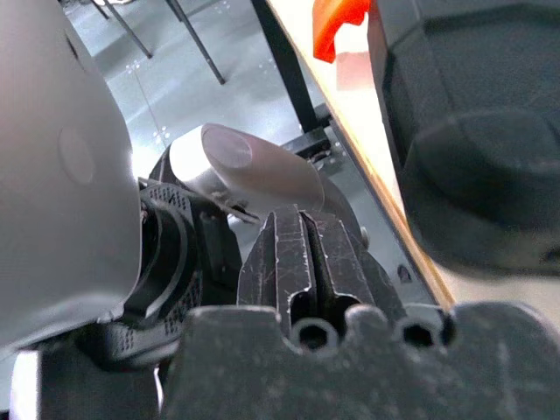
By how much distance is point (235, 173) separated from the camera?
1.071 ft

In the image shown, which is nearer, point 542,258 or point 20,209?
point 20,209

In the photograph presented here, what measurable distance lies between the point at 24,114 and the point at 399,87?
0.117 meters

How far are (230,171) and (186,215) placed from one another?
0.091m

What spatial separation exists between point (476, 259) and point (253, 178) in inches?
9.55

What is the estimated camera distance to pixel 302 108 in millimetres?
863

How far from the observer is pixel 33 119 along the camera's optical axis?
10.3 centimetres

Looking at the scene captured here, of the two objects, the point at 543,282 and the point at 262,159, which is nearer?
the point at 543,282

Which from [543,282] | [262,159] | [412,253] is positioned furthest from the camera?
[262,159]

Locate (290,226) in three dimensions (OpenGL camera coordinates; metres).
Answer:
(0.004, -0.004, -0.080)

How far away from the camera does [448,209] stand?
0.118 m

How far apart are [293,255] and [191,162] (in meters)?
0.257

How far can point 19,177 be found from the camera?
0.094 m

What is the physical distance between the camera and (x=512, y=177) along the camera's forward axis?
9.8cm

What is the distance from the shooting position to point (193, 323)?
0.169 feet

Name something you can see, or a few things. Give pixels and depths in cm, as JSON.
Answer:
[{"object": "latch", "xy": [337, 25], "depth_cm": 16.4}, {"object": "case", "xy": [472, 131], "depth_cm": 9.9}]

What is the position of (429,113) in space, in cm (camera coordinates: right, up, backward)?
(4.8, 3.0, -10.7)

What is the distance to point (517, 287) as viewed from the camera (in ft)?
0.424
